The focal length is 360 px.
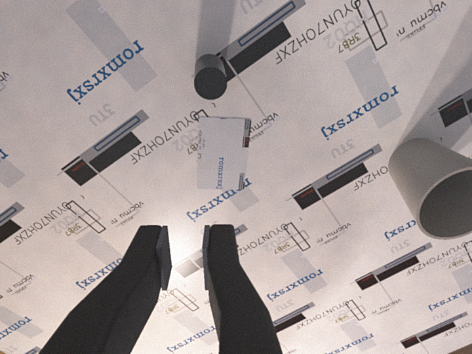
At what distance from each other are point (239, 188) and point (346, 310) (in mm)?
278

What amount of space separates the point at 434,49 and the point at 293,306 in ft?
1.226

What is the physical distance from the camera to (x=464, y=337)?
0.601 metres

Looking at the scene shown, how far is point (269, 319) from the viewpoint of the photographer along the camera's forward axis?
10.4cm

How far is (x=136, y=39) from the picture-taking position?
323 mm

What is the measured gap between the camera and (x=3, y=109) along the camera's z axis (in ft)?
1.131

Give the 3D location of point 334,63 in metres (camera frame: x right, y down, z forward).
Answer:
(0.095, -0.110, 0.349)

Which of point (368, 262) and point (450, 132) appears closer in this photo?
point (450, 132)

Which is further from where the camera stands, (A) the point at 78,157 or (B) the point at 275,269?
(B) the point at 275,269

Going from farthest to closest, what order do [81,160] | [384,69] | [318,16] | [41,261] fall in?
[41,261], [81,160], [384,69], [318,16]

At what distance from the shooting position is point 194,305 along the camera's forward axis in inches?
19.97

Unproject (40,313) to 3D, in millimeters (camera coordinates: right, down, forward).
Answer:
(-265, 184, 489)

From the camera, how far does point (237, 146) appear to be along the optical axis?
0.385 m

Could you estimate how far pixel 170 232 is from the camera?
43.8cm

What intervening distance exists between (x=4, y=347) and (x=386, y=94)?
606 millimetres

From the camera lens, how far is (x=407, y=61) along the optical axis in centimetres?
35.4

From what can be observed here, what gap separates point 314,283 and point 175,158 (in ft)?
0.881
